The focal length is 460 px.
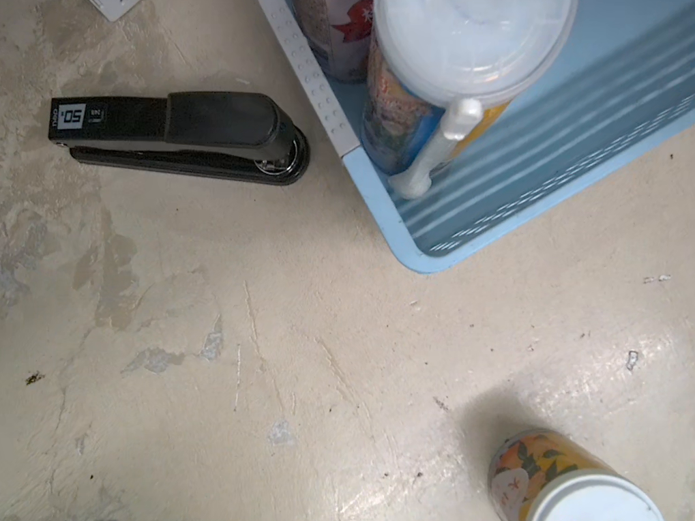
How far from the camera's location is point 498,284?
288 mm

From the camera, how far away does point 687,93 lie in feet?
0.940

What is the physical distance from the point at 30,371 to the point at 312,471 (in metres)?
0.194

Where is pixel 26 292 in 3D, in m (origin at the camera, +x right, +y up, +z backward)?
(-0.210, -0.020, -0.297)

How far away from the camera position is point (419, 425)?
28.5 centimetres

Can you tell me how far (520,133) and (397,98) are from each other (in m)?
0.143

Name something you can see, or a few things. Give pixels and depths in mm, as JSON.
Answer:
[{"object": "stapler", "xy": [183, 133], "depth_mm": 243}]

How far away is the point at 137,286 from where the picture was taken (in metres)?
0.295

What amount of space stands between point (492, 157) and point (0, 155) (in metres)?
0.316

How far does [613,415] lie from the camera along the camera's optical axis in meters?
0.281

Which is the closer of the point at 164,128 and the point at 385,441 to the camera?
the point at 164,128

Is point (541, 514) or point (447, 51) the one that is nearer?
point (447, 51)

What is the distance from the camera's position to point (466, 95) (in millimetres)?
146

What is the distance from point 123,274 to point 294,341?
0.388 feet

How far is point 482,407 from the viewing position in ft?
0.932

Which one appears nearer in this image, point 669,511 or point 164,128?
point 164,128

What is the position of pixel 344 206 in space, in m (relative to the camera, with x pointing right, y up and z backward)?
(-0.003, 0.031, -0.294)

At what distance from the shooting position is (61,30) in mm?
305
